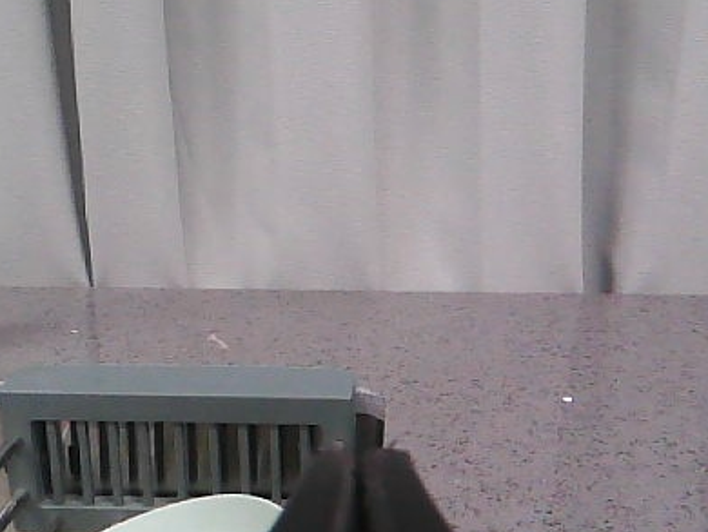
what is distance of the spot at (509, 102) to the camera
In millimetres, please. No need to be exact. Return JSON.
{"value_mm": 565}
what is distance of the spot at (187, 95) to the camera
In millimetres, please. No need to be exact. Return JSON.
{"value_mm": 603}
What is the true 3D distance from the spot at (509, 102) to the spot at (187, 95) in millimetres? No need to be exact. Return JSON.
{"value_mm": 211}
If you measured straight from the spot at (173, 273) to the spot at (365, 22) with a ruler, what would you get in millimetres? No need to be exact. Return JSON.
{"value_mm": 213}
